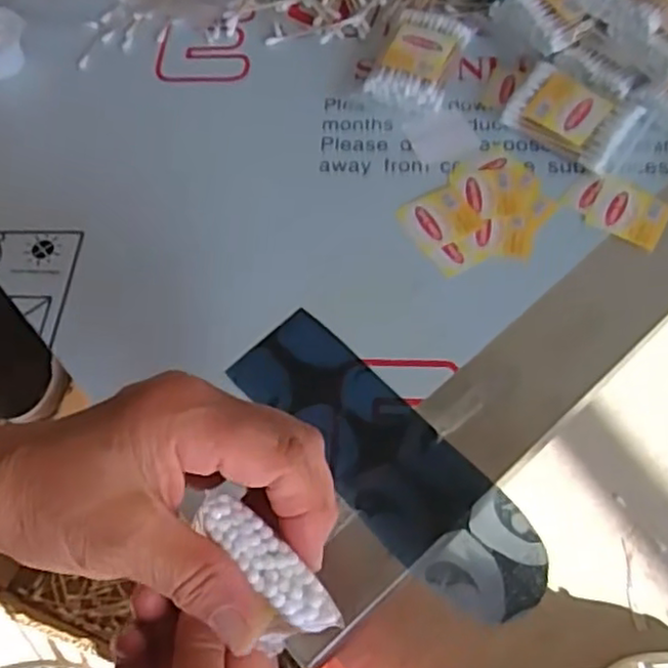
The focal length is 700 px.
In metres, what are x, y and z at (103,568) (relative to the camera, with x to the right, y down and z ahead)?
(-0.074, 0.075, 0.223)

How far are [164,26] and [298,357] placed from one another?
29.7 cm

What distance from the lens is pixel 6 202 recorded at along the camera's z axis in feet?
1.86

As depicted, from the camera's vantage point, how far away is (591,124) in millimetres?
437

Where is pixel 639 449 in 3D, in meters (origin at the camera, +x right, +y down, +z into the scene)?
(0.360, 0.136, 0.822)

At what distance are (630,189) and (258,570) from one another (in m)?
0.34

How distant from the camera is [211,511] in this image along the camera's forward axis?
0.783ft

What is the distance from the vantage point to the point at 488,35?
0.51 meters

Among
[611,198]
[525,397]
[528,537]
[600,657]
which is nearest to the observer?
[528,537]

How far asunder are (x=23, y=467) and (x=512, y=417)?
243 mm

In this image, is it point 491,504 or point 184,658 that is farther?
point 491,504

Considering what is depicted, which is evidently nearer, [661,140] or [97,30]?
[661,140]

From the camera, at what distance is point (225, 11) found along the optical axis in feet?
1.73

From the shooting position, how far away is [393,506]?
1.149 ft

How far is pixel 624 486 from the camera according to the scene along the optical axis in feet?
2.63

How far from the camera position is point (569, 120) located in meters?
0.44

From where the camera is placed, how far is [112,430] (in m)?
0.23

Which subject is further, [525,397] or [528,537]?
[525,397]

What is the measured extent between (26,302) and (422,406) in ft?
0.81

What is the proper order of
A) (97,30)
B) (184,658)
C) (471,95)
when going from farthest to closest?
(97,30) > (471,95) > (184,658)

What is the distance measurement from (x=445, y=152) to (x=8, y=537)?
34.9 cm

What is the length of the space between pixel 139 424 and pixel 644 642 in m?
0.69

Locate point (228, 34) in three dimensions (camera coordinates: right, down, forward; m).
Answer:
(-0.079, -0.226, 0.526)
